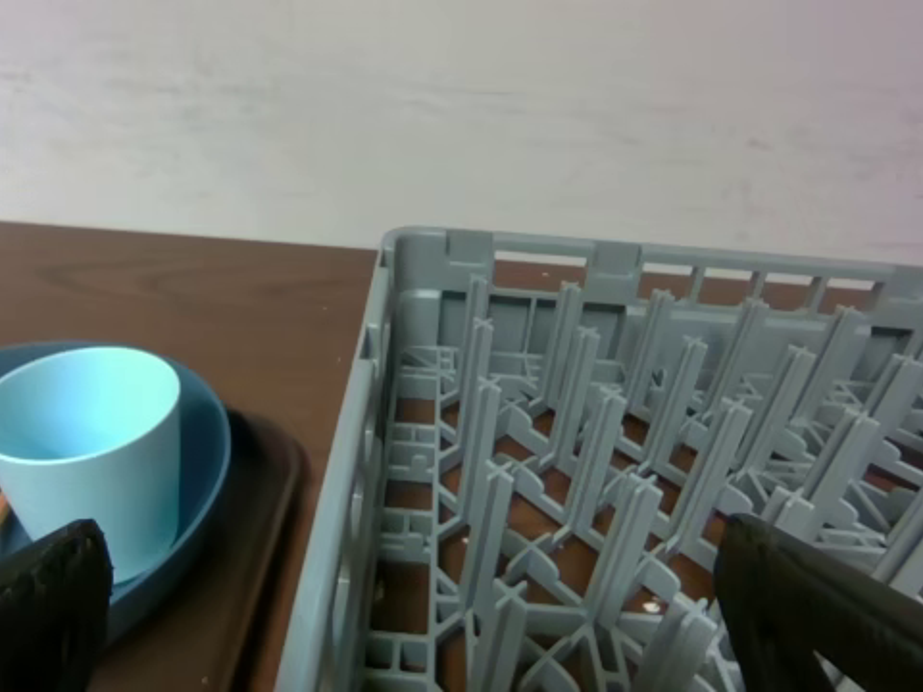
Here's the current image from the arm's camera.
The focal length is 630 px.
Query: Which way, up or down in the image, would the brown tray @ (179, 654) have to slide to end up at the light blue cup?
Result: up
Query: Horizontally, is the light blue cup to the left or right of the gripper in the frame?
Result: left
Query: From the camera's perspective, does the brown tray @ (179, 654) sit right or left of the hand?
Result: left
